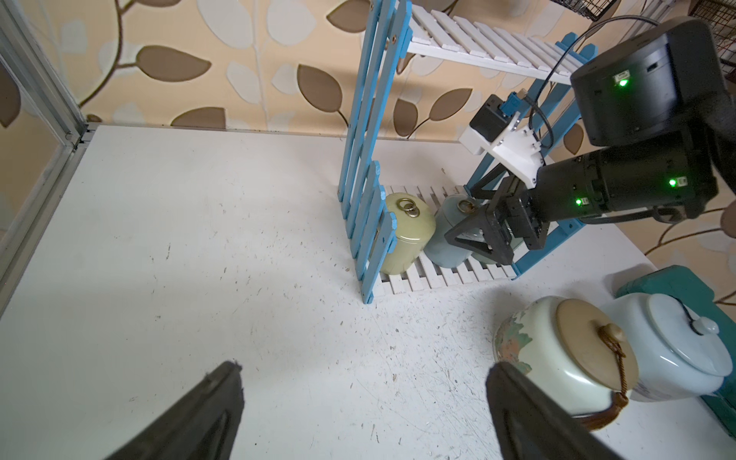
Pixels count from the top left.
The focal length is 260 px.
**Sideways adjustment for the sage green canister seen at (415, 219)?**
6.2 cm right

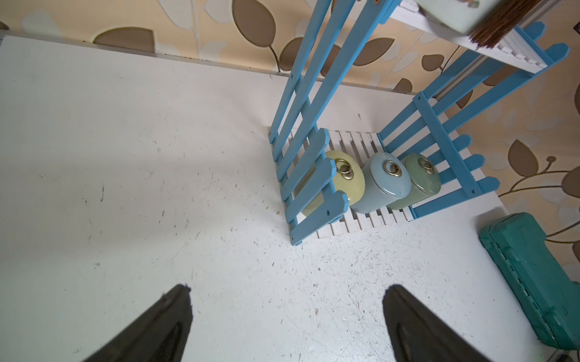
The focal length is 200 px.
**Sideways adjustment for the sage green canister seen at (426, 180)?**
23.4 cm right

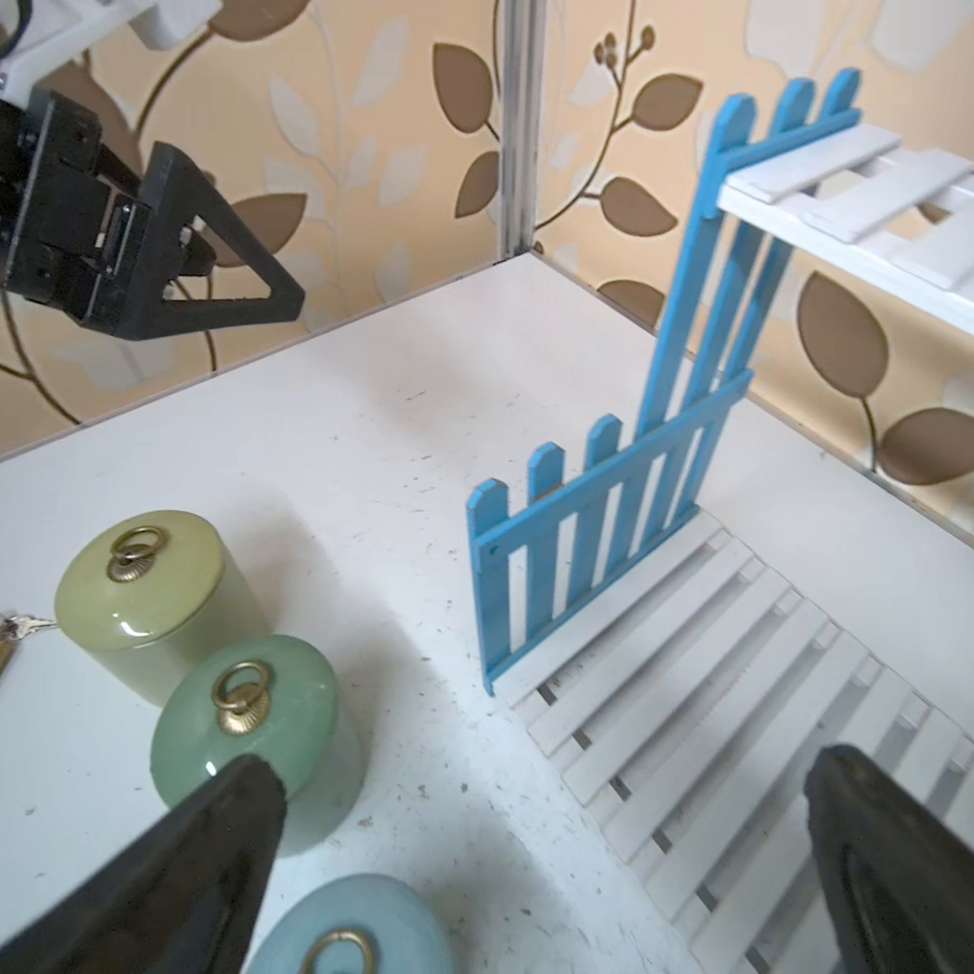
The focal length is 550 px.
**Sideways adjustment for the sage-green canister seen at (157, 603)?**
19.6 cm left

